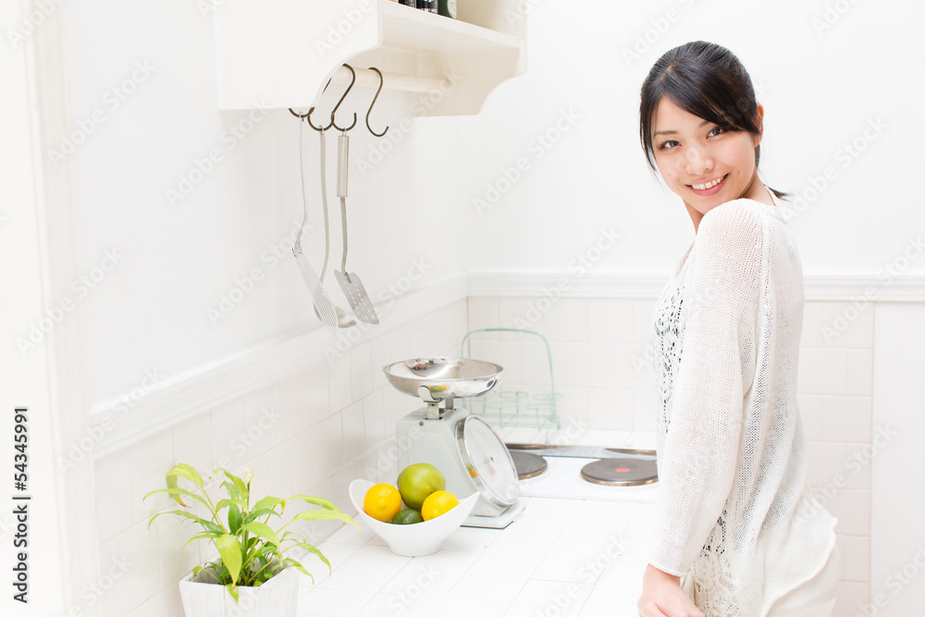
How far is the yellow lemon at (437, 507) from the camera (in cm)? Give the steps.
Endpoints: (421, 514), (456, 497)
Physical size ≈ 6.9 cm
Size in pixels = √((456 − 421)² + (514 − 497)²) = 39 px
Focal length ≈ 870 px
Distance from the camera = focal length × physical size / size in pixels = 870 × 6.9 / 39 = 153.9 cm
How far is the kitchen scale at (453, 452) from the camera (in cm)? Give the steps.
Endpoints: (440, 357), (465, 525)
Physical size ≈ 32.8 cm
Size in pixels = √((465 − 440)² + (525 − 357)²) = 170 px
Distance from the camera = focal length × physical size / size in pixels = 870 × 32.8 / 170 = 167.9 cm
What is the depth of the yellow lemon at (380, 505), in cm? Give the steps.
Endpoints: (383, 483), (383, 522)
Physical size ≈ 7.0 cm
Size in pixels = 522 − 483 = 39 px
Distance from the camera = focal length × physical size / size in pixels = 870 × 7.0 / 39 = 156.2 cm
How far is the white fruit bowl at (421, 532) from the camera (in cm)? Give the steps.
Endpoints: (348, 487), (477, 501)
Physical size ≈ 22.6 cm
Size in pixels = √((477 − 348)² + (501 − 487)²) = 130 px
Distance from the camera = focal length × physical size / size in pixels = 870 × 22.6 / 130 = 151.2 cm
